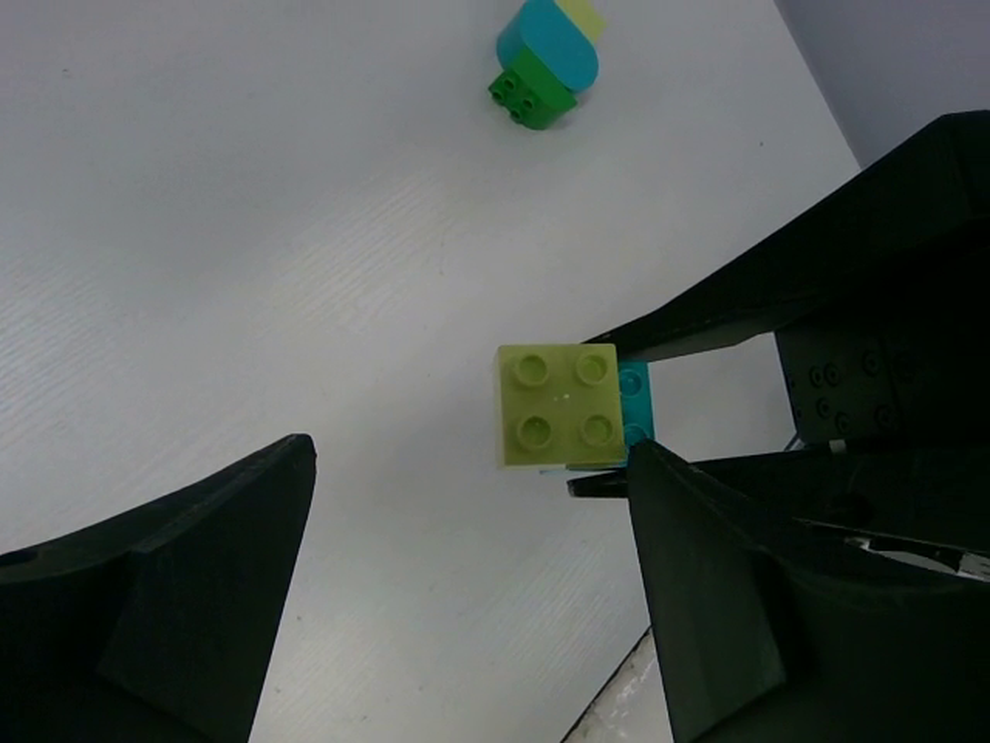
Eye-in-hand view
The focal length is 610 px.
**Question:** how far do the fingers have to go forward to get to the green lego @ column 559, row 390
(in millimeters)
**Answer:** 15 mm

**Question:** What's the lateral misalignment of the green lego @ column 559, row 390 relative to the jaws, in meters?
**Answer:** 0.023 m right

